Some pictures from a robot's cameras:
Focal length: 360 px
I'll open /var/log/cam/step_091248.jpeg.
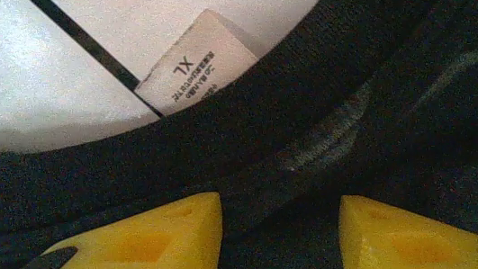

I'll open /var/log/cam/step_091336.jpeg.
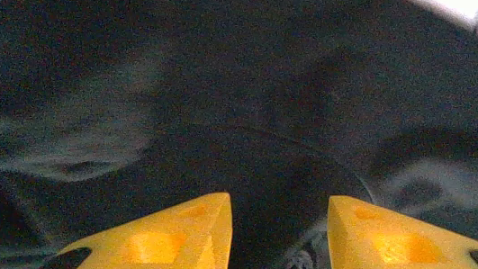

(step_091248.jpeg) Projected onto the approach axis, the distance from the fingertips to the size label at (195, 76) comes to 0.02 metres.
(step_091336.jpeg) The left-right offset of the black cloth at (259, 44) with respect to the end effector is 0.01 metres left.
